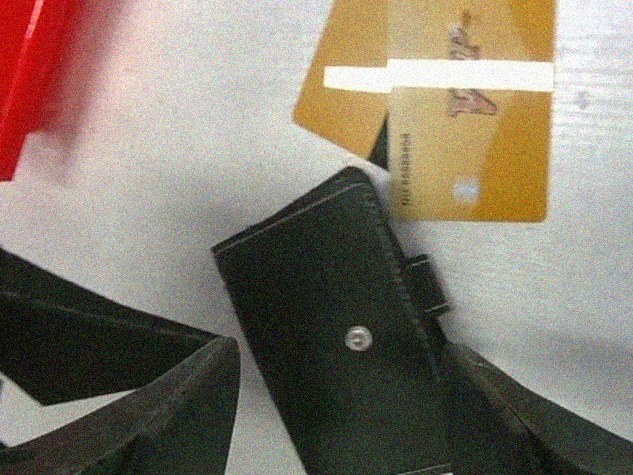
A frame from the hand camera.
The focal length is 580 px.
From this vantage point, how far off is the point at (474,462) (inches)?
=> 4.1 inches
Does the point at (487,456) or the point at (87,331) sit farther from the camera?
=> the point at (87,331)
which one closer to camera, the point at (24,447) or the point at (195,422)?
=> the point at (24,447)
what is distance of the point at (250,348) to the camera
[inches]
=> 8.9 inches
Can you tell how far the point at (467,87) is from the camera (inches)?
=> 7.5 inches
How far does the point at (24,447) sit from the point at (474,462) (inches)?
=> 3.0 inches
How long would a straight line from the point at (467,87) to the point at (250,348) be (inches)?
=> 4.9 inches
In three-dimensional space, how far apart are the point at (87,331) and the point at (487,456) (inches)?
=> 5.3 inches
